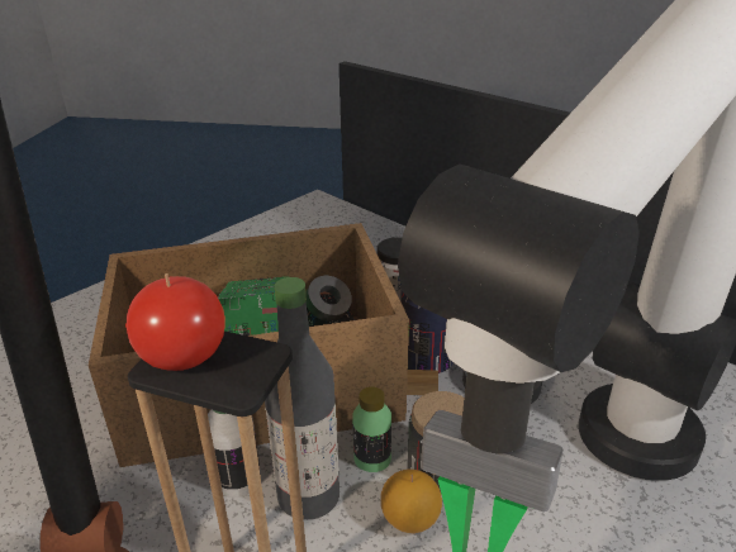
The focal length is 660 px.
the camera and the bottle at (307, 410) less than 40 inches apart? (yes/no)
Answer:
Yes
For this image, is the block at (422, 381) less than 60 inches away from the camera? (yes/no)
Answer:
Yes
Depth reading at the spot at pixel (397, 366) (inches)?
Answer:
Around 33.1 inches
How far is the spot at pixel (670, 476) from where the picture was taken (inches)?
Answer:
Around 31.7 inches
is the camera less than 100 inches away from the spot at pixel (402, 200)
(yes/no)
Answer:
Yes
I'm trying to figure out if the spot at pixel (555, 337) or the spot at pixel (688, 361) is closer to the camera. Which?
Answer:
The spot at pixel (555, 337)
